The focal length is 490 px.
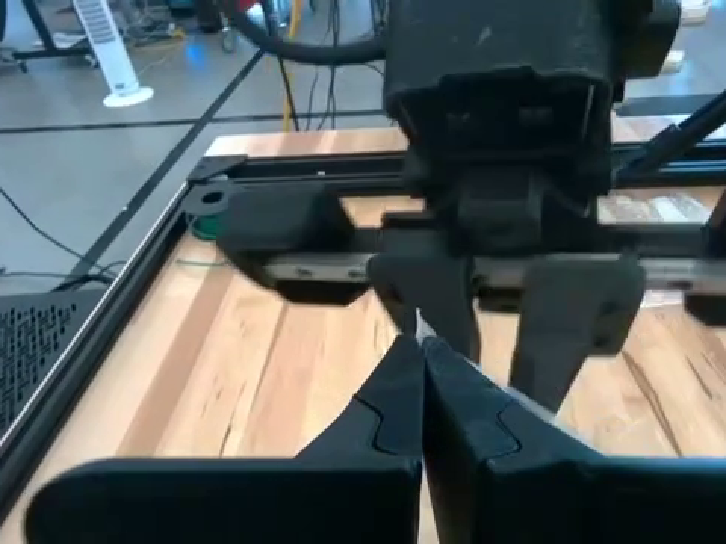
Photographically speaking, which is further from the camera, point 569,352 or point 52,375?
point 52,375

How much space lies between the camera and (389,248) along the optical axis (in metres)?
0.154

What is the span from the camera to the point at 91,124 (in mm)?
3032

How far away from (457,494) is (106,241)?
7.132 ft

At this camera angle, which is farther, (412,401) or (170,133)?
(170,133)

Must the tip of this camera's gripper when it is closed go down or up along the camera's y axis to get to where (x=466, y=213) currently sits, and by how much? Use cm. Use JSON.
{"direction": "up", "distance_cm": 3.7}

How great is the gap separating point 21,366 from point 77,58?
4454 millimetres

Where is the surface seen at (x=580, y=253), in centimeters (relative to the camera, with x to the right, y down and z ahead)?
(6.4, -0.6, 14.3)

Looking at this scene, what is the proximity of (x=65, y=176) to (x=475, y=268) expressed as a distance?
2852 mm

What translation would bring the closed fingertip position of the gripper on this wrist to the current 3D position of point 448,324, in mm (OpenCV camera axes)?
(12, -4, 38)

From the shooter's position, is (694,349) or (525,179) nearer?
(525,179)

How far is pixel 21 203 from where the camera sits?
2.339m

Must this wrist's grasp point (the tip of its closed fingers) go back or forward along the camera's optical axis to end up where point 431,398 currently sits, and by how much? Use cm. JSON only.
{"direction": "back", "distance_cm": 2.5}

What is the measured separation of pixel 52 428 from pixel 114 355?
0.075 metres

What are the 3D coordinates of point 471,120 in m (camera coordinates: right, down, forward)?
(0.029, -0.040, 0.129)

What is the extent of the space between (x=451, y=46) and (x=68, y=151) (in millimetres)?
3166

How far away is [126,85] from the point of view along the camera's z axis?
10.774 ft

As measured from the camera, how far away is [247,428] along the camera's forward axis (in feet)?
1.149

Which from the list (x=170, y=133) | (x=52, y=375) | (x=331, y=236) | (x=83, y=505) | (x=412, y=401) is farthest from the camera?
(x=170, y=133)

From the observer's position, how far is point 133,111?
312.7cm

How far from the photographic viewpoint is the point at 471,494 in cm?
6.5

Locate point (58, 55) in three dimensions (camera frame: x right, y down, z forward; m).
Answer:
(-2.354, -1.678, 3.837)

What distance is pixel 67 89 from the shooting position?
3.615m

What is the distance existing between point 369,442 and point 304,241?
0.109m

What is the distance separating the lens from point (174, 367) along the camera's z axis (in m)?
0.401

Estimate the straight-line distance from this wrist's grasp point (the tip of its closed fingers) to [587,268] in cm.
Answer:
5.2

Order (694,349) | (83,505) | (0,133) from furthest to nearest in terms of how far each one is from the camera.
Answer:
1. (0,133)
2. (694,349)
3. (83,505)
